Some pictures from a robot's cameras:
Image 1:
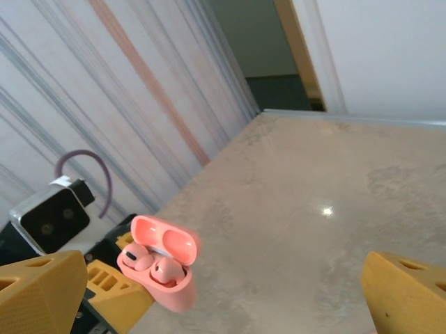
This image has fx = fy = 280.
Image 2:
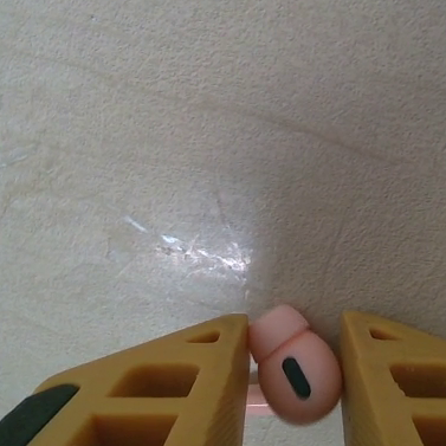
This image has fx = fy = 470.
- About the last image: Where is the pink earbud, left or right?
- Right.
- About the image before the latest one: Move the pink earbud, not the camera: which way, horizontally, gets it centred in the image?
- Right.
